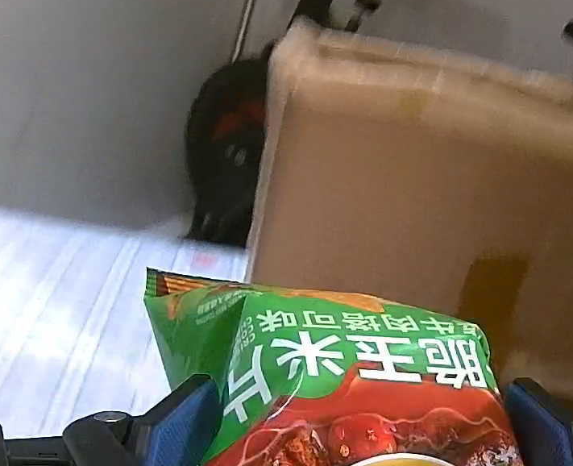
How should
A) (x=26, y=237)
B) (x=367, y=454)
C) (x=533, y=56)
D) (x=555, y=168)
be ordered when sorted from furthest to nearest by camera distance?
(x=533, y=56) → (x=26, y=237) → (x=555, y=168) → (x=367, y=454)

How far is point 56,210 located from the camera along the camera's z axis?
4.148 ft

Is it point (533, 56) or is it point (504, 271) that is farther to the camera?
point (533, 56)

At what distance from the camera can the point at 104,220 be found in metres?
1.384

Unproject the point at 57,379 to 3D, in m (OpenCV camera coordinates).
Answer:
(-0.156, 0.097, 0.381)

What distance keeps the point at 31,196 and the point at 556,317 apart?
1.137 metres

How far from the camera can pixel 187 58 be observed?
140.2 cm

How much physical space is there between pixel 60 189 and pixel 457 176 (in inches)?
44.85

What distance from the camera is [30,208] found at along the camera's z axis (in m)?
1.202

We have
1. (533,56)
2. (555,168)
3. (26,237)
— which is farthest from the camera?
(533,56)

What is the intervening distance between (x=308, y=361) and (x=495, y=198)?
0.180 metres

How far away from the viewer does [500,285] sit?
28.9 cm

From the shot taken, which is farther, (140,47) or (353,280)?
(140,47)

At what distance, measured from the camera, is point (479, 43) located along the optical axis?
1.299 metres

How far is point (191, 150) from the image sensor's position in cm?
146.4

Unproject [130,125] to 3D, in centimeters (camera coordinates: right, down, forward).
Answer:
(-35.9, -24.4, 134.3)

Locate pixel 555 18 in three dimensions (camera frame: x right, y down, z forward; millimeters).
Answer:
(583, -480, 1187)

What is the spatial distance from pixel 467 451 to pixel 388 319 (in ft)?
0.125

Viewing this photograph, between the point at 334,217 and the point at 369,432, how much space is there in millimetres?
179

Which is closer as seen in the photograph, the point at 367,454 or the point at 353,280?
the point at 367,454

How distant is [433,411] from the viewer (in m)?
0.110

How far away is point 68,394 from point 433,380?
0.316m

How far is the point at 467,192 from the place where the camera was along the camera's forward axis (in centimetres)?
26.8
